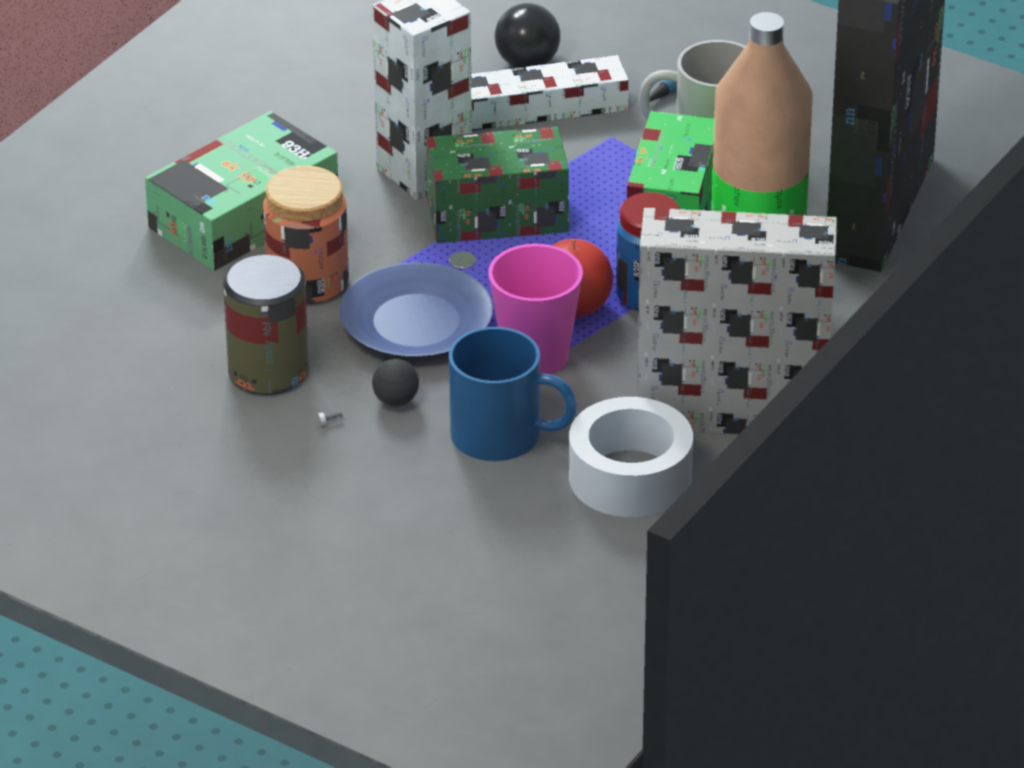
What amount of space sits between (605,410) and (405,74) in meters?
0.44

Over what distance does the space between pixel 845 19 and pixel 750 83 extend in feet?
0.40

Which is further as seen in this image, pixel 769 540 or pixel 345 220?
pixel 345 220

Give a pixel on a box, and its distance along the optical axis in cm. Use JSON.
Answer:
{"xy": [228, 188], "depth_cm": 403.0}

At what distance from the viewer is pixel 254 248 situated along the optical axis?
4054mm

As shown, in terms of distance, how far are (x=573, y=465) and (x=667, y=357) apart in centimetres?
13.1

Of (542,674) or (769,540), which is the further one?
(542,674)

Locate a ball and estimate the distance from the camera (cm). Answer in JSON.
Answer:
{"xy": [395, 382], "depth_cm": 384.0}

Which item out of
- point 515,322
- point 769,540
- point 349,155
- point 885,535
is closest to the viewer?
point 769,540

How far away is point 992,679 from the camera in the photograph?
12.805ft

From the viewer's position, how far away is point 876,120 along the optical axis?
3919 millimetres

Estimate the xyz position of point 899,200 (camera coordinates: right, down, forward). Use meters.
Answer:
(0.367, -0.174, 4.036)

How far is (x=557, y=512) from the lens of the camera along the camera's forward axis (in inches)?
147.69

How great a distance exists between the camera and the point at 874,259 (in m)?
4.02

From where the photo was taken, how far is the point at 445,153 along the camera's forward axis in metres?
4.05

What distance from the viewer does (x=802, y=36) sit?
170.66 inches

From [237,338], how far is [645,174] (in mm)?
440

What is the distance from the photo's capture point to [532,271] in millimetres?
3908

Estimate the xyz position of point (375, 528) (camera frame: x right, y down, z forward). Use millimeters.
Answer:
(-120, 127, 3735)
